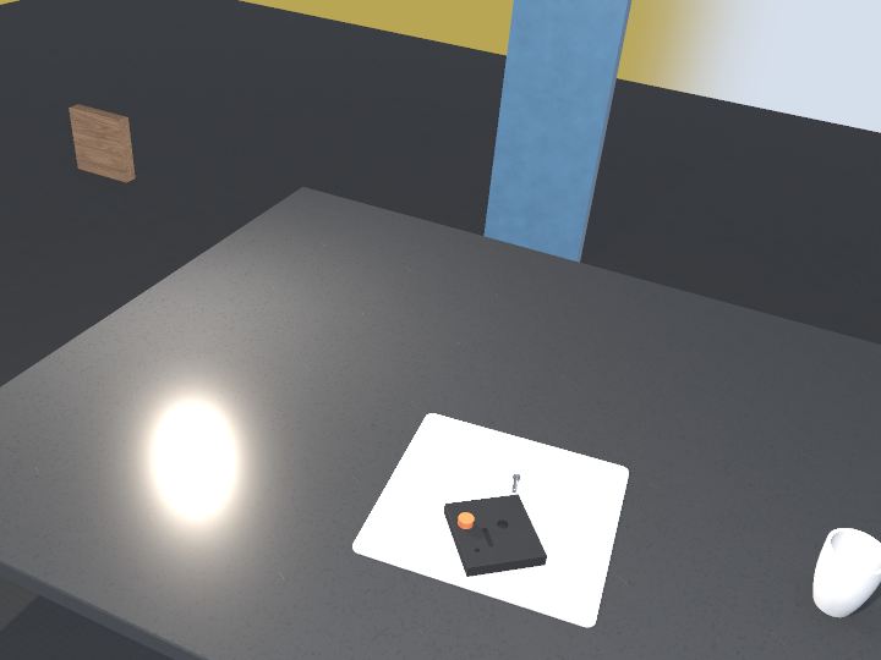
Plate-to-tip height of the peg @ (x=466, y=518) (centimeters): 0.9 centimeters
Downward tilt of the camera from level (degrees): 33 deg
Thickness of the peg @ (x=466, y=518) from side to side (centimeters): 2.0 centimeters
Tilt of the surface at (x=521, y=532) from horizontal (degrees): 0 deg
